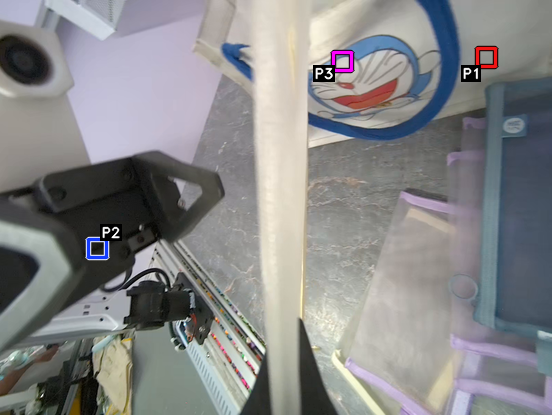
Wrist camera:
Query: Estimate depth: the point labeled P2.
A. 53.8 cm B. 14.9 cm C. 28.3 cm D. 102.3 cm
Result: B.
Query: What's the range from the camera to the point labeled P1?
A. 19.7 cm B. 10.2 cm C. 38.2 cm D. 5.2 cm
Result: A.
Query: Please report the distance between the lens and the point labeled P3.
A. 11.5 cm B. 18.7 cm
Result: B.
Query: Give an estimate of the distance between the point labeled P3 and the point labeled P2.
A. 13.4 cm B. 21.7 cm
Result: B.
